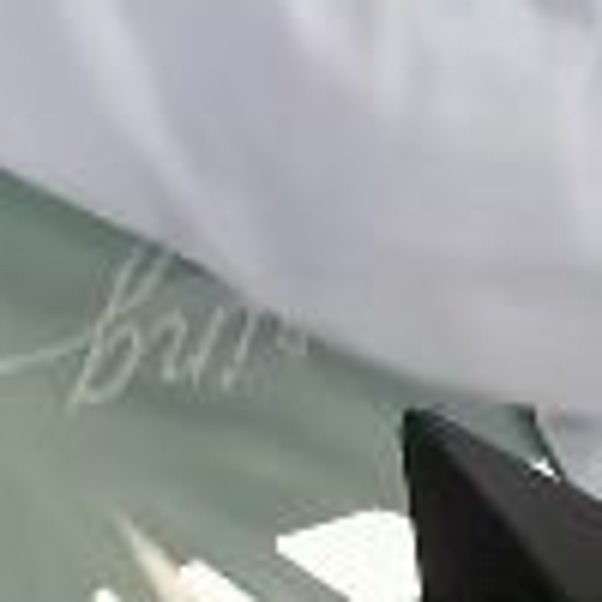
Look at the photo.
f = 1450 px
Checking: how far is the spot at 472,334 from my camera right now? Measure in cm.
roughly 35.9 cm
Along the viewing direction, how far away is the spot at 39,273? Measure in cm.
roughly 30.0 cm
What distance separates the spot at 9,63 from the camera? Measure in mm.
roughly 288 mm
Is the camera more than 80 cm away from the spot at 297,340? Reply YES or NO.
NO
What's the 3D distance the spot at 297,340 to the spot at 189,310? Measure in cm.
roughly 3.0 cm
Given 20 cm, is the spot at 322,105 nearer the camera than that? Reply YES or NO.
NO
